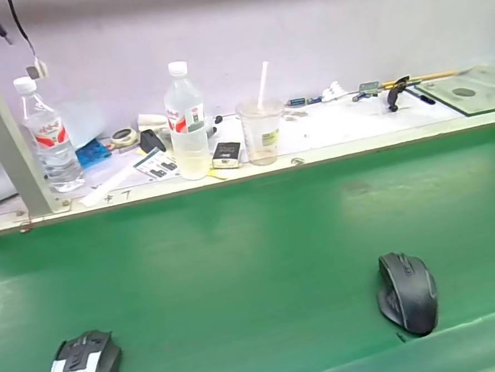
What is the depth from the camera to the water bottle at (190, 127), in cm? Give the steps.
Edges: (176, 61), (197, 179)
Actual size across the view ≈ 23.2 cm
Apparent size = √((197 - 176)² + (179 - 61)²) = 120 px
Focal length ≈ 360 px
Distance = focal length · actual size / apparent size = 360 · 23.2 / 120 = 69.6 cm
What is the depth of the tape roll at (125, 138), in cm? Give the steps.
Edges: (110, 137), (137, 137)
Actual size across the view ≈ 6.5 cm
Apparent size = 137 - 110 = 27 px
Distance = focal length · actual size / apparent size = 360 · 6.5 / 27 = 86.7 cm
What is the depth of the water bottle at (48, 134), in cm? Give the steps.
Edges: (24, 76), (72, 190)
Actual size across the view ≈ 23.7 cm
Apparent size = √((72 - 24)² + (190 - 76)²) = 124 px
Distance = focal length · actual size / apparent size = 360 · 23.7 / 124 = 68.8 cm
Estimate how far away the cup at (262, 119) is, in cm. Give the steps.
Edges: (265, 61), (257, 165)
Actual size across the view ≈ 21.2 cm
Apparent size = √((265 - 257)² + (165 - 61)²) = 104 px
Distance = focal length · actual size / apparent size = 360 · 21.2 / 104 = 73.4 cm
